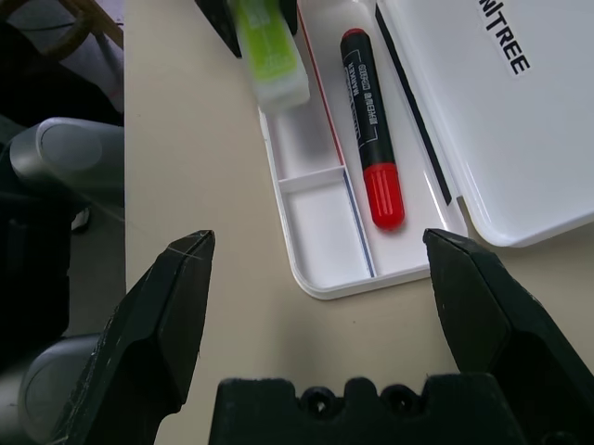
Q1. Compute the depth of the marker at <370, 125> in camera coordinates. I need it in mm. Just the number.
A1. 195

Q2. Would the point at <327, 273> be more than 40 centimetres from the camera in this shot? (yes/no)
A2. no

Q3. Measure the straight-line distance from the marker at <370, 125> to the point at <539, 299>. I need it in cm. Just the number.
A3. 11.8

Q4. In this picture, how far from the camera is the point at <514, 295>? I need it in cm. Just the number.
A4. 8.3

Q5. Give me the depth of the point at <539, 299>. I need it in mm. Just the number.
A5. 170

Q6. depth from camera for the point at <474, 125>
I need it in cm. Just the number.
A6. 17.6

